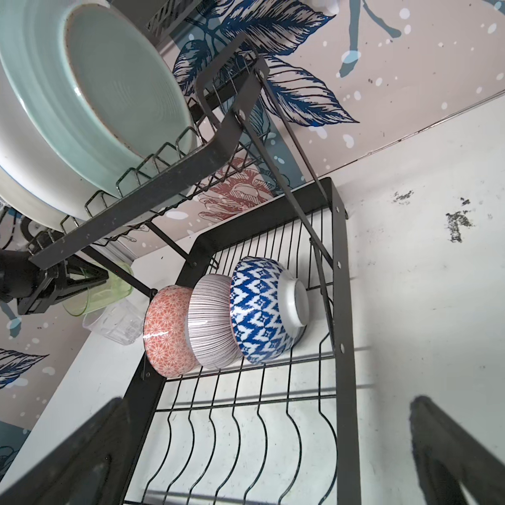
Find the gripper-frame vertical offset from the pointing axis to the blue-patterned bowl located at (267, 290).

In gripper coordinates, the vertical correction needed to align with the blue-patterned bowl located at (267, 290) is 7.6 cm down.

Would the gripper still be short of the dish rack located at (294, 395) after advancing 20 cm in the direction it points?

no

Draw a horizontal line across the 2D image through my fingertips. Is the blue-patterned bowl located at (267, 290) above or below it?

The blue-patterned bowl located at (267, 290) appears above the fingertips in the 2D image.

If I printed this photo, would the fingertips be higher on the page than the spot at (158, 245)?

No.

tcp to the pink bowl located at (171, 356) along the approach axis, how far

The along-axis distance from the fingertips to the pink bowl located at (171, 356) works out to 19.3 cm.

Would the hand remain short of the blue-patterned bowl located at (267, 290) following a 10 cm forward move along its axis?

yes

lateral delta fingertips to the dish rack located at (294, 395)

In the left-right direction, the dish rack located at (294, 395) is displaced from the claw by 2.9 cm right.

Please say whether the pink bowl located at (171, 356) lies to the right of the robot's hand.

no

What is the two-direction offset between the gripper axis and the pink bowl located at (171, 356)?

To line the gripper up with the pink bowl located at (171, 356) in its own frame, it should move 11.7 cm left and 17.8 cm down.

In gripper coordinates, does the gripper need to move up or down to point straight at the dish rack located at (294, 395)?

For pointing at the dish rack located at (294, 395), the required vertical shift in the gripper's own frame is down.

